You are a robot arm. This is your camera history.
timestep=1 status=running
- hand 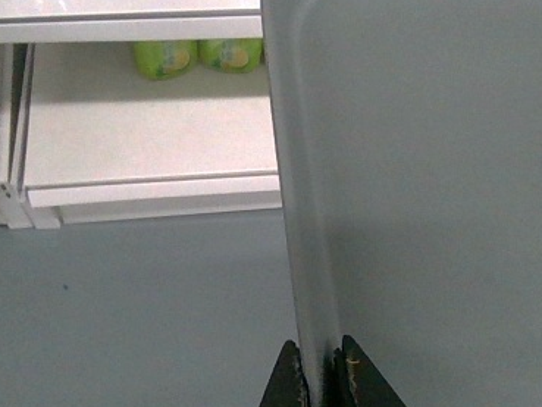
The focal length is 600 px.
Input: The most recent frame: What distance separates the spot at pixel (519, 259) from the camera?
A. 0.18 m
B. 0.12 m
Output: B
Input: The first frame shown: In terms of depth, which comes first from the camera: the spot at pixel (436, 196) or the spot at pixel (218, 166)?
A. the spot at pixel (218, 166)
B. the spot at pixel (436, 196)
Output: B
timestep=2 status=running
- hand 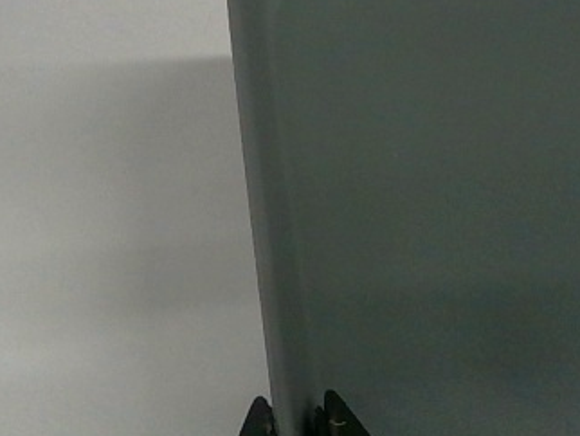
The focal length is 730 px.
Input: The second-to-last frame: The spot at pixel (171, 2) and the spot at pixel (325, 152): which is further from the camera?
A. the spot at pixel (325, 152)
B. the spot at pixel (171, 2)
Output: B
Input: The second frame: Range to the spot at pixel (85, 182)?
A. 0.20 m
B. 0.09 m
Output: A
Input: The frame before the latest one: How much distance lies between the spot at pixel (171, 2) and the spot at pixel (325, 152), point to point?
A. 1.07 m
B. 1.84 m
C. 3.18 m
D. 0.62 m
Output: D
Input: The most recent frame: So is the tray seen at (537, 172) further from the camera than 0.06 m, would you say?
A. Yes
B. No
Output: A
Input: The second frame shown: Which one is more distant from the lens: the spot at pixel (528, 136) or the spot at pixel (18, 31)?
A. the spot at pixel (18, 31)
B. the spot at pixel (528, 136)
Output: A
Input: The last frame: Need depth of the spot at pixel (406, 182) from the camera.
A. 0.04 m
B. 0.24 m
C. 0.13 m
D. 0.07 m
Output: C
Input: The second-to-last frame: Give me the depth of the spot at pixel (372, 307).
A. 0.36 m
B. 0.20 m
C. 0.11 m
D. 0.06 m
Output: C
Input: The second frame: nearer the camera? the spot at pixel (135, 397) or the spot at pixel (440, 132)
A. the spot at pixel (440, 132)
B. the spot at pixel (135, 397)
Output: A
